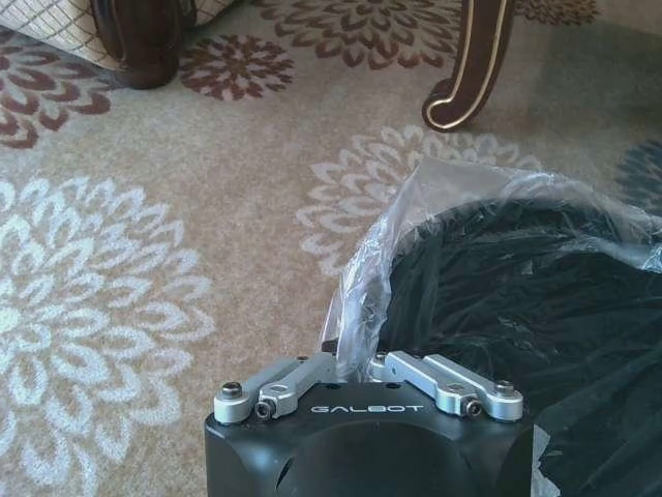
1. Who's closer to the camera, the spot at [635, 78] or the spot at [246, 278]?
spot at [246, 278]
2. Who's closer to the camera, the spot at [485, 139] or the spot at [202, 305]?
spot at [202, 305]
3. Who's closer to the camera, the spot at [281, 330] or the spot at [266, 117]?
spot at [281, 330]
4. I need to know: is the spot at [20, 478] over 20 centimetres from the camera?
Yes
5. Measure the spot at [20, 478] to the spot at [485, 139], straight line. [centimeters] Round it. Number only.
77
